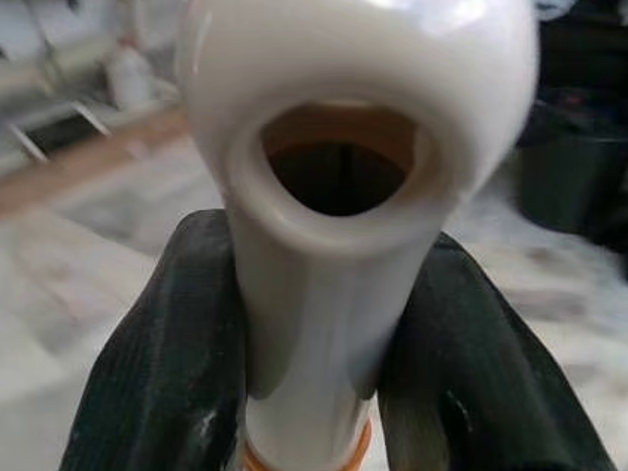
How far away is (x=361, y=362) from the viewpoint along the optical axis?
0.078m

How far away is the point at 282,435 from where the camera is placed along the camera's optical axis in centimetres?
9.5

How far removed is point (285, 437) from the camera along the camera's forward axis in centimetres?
9.6

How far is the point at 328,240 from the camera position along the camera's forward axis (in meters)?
0.061

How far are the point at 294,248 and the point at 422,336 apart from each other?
0.022m

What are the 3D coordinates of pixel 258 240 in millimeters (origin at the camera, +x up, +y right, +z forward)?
(0, -6, 63)

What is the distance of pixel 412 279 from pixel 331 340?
0.039 feet

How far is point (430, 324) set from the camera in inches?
2.93

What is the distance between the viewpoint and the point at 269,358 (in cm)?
7.8

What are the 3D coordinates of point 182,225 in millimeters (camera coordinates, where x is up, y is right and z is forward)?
(1, -20, 90)

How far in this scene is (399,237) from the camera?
0.204 feet

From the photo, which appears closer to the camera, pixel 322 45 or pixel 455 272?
pixel 322 45

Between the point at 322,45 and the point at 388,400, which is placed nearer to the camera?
the point at 322,45

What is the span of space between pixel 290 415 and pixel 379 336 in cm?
2.3

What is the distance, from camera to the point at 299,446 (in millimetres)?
97

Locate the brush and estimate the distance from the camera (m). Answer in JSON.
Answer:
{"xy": [358, 108], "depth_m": 0.064}

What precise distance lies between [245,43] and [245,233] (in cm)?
2.0
